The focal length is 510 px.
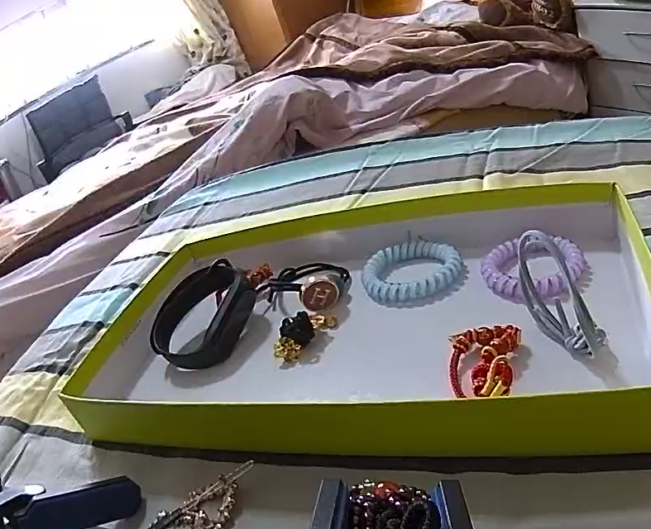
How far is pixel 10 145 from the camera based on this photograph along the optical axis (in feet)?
8.164

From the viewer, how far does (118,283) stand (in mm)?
426

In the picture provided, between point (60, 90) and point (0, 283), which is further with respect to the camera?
point (60, 90)

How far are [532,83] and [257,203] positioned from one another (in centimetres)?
90.4

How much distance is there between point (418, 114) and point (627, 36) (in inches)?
23.46

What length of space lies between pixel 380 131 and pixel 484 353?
89.2 centimetres

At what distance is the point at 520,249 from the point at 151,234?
1.300ft

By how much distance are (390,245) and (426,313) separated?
2.75 inches

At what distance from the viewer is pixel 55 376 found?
1.061ft

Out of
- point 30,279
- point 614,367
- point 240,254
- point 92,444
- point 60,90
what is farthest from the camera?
point 60,90

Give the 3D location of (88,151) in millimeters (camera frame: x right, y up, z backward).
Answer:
(-1264, 649, -2480)

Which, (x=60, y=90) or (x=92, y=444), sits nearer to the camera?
(x=92, y=444)

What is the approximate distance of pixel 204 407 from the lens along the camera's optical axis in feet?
0.621

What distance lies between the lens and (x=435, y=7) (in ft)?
6.266

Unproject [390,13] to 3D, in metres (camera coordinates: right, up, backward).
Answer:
(0.275, 1.254, -2.288)

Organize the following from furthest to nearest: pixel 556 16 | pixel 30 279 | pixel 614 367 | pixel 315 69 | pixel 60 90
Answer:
pixel 60 90, pixel 556 16, pixel 315 69, pixel 30 279, pixel 614 367

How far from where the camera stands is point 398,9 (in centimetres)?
223.6

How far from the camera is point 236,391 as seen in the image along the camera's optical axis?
24.1 cm

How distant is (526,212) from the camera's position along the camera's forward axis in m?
0.265

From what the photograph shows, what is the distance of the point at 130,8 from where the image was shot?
8.801 feet

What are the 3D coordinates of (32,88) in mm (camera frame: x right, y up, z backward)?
(-1731, 1120, -2542)

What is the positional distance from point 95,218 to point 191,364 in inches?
30.27

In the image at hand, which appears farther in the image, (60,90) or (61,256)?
(60,90)
